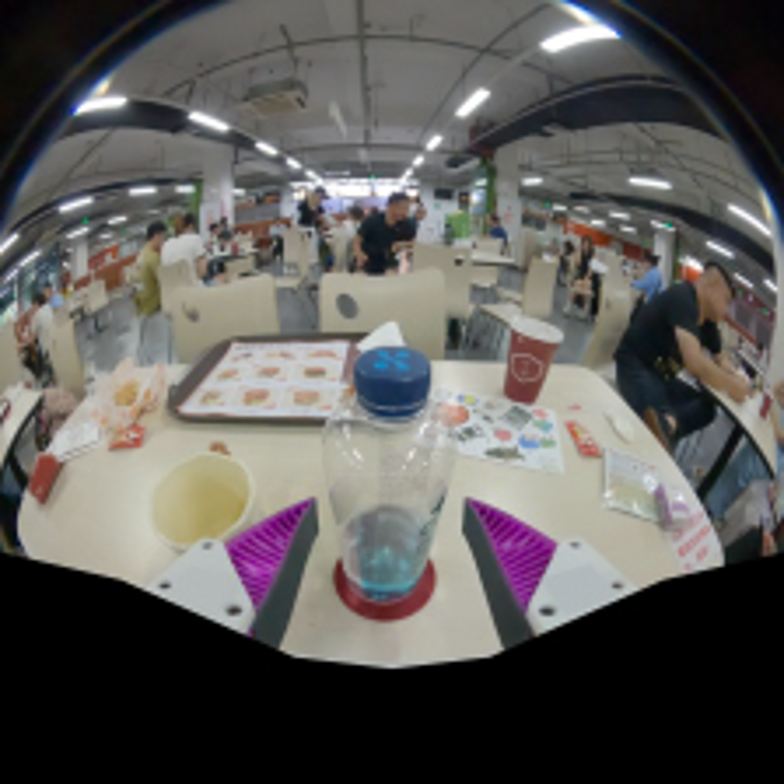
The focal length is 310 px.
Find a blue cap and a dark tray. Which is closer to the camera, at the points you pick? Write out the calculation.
Blue cap: at (386, 383), depth ~ 9.6 cm
Dark tray: at (176, 393), depth ~ 41.9 cm
Comparison: 9.6 < 41.9
Answer: blue cap
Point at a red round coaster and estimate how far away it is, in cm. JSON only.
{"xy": [397, 610], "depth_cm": 20.3}
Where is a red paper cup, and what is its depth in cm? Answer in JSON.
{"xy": [533, 344], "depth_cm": 41.5}
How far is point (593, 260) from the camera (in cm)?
322.6
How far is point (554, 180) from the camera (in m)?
5.399
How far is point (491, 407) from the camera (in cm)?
46.4
